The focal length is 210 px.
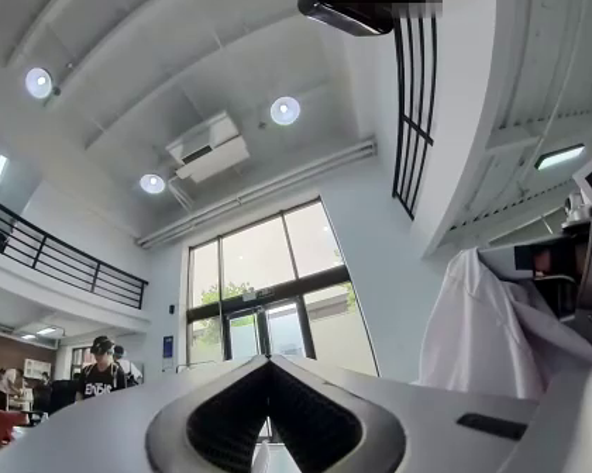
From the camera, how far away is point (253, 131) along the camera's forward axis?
4.657 m

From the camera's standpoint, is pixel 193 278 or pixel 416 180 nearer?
pixel 416 180

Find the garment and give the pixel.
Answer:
[506,338]

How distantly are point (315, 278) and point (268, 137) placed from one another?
3.430 meters

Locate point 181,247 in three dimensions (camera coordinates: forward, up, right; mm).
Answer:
(4970, -250, -2947)

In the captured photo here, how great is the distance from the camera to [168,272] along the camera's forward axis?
15.271 ft

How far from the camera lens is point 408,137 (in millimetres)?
2748

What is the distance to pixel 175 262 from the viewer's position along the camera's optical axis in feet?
15.606

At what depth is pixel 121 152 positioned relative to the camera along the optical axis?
4056 mm

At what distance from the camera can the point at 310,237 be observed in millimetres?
4423

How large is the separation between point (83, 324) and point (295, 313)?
5124 mm

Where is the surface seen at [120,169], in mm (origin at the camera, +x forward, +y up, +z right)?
(4355, 1861, -4510)

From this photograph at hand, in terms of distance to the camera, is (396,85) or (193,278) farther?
(193,278)

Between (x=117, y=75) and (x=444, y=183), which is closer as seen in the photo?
(x=444, y=183)

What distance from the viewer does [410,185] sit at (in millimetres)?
3284

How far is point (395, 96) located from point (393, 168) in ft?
4.546

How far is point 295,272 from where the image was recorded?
13.487 feet

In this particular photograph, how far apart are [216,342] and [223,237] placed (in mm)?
2529
